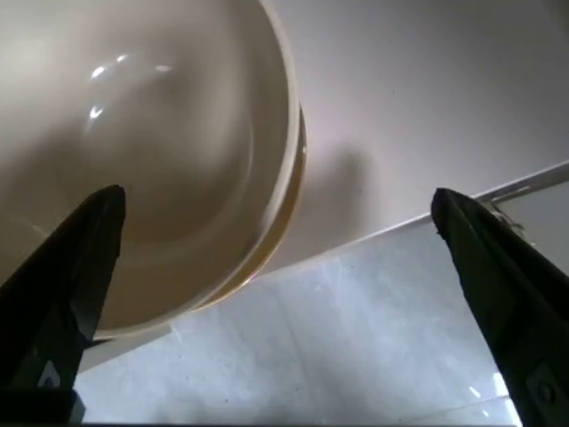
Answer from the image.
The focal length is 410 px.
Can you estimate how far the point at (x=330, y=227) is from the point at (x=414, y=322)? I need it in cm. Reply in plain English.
Straight-line distance, the point at (x=414, y=322) to the point at (x=330, y=227): 42.7cm.
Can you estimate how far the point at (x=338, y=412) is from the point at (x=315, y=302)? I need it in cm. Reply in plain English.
Straight-line distance, the point at (x=315, y=302) to the point at (x=338, y=412): 15.2cm.
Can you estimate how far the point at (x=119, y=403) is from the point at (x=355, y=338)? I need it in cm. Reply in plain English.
Straight-line distance, the point at (x=355, y=338) to the point at (x=119, y=403): 38.8cm.
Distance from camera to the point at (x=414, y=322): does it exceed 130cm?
no
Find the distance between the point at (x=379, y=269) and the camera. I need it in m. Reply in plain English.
The depth of the point at (x=379, y=269) is 0.583m.
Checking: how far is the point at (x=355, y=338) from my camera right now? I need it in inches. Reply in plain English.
The point at (x=355, y=338) appears at a camera distance of 22.9in.
